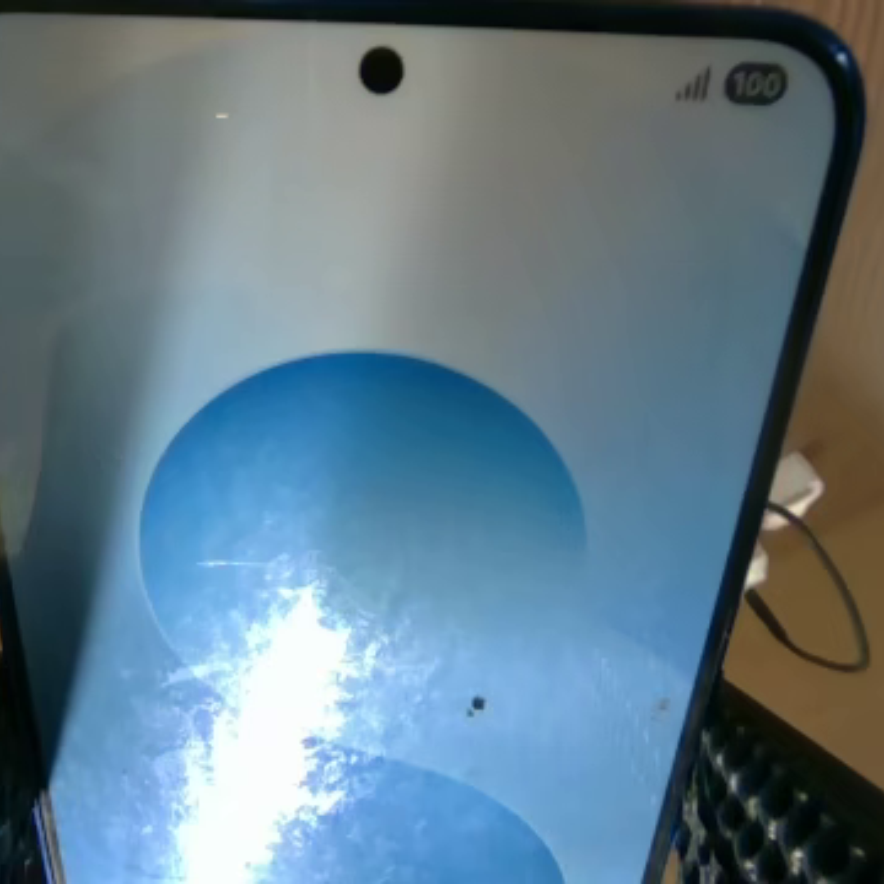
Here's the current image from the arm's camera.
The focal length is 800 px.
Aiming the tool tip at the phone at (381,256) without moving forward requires 0.1 inches to the right and 2.2 inches up.
